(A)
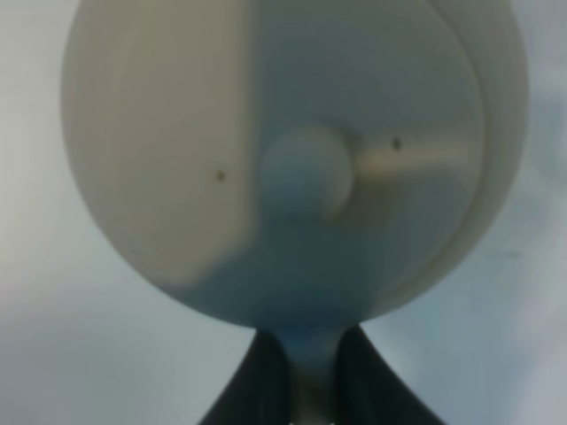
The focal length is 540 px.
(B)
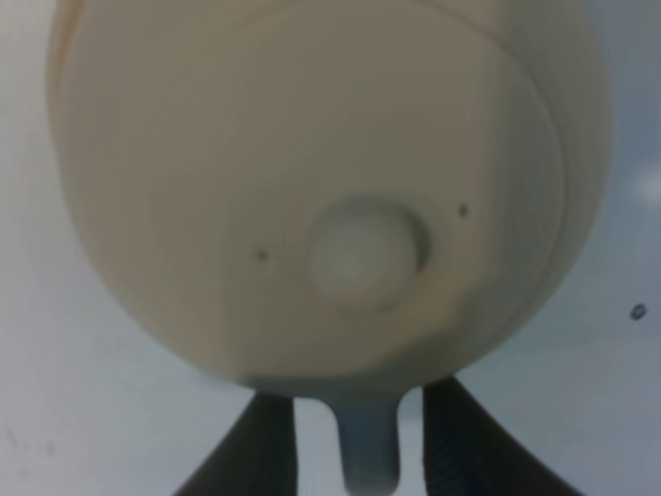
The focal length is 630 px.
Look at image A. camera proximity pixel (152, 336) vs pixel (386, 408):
Pixel (386, 408).
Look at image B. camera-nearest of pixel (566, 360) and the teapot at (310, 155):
The teapot at (310, 155).
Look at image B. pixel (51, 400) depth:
18.1 cm.
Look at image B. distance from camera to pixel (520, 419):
20.0 cm.
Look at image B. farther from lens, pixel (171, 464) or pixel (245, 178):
Pixel (171, 464).
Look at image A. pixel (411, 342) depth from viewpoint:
29.4 cm.
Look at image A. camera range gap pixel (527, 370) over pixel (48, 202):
8.6 cm.
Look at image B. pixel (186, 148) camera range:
9.0 cm.
